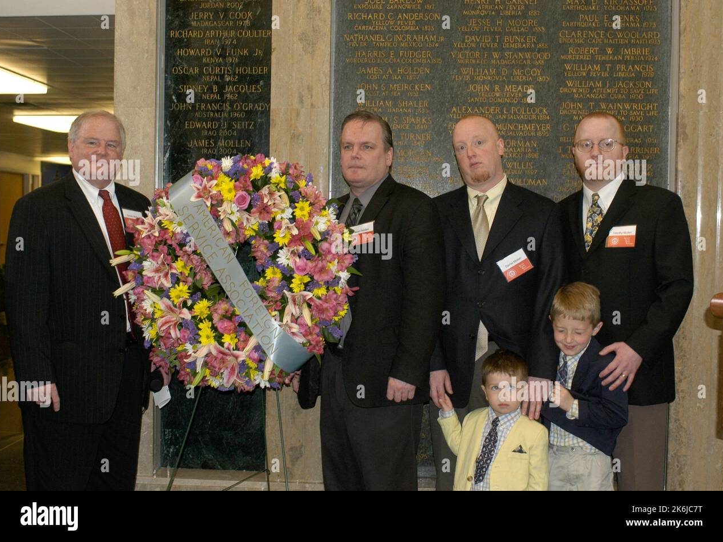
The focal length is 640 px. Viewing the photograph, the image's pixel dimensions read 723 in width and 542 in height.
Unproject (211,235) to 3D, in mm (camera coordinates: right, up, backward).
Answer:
(-606, 143, -2566)

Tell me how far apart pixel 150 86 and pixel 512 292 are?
8.65 feet

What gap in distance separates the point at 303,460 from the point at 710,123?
3.18 m

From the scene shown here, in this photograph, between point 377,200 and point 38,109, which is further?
point 38,109

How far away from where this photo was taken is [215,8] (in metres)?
4.02

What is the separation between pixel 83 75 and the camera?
32.8ft

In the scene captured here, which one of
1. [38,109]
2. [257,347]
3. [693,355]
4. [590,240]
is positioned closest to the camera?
[257,347]

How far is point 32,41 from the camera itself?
8117 millimetres

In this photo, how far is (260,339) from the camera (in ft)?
8.30

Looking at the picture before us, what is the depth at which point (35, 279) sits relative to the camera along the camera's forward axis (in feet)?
9.11

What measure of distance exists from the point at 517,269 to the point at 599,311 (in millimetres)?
392

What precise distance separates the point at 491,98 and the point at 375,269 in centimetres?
168

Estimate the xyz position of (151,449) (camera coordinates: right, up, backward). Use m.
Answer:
(-1.33, -1.13, -4.03)

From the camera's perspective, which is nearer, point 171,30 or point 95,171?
point 95,171

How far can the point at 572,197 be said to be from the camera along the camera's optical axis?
317cm

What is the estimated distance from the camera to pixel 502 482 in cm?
253

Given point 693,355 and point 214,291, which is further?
point 693,355

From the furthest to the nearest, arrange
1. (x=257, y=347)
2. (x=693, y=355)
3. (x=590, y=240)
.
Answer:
(x=693, y=355)
(x=590, y=240)
(x=257, y=347)

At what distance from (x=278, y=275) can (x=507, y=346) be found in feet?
3.57

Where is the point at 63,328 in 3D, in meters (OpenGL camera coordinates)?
(-1.33, -0.26, -2.83)

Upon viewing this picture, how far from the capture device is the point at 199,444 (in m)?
4.04

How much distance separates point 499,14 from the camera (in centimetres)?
391

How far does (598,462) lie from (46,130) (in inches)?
615
